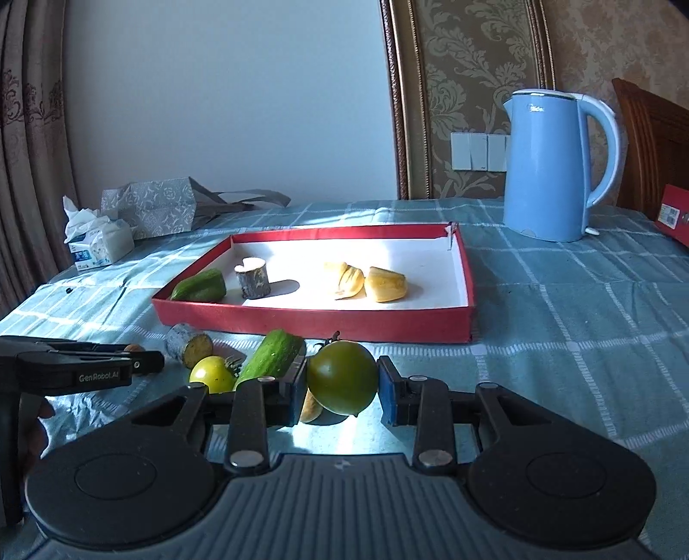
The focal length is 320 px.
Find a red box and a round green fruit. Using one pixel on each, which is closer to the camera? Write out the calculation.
Red box: at (436, 294), depth: about 30.8 cm
Round green fruit: at (343, 372), depth: about 12.3 cm
Comparison: 12.3 < 30.8
Closer to the camera: round green fruit
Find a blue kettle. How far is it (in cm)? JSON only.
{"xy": [549, 195], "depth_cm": 39.3}
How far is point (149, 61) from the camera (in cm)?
71.6
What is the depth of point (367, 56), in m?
0.62
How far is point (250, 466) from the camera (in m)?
0.05
